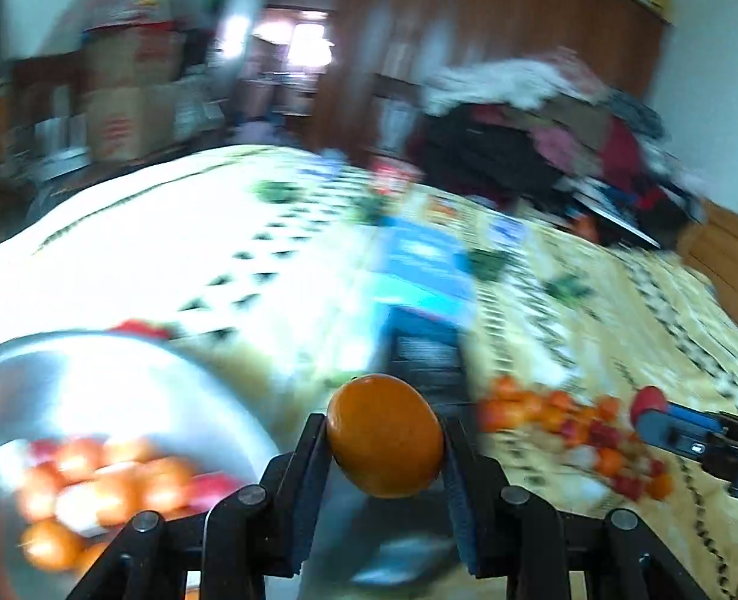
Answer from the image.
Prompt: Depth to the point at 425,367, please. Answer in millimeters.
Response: 231 millimeters

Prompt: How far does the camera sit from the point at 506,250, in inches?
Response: 40.0 inches

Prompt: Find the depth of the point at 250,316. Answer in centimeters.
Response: 42.8 centimeters

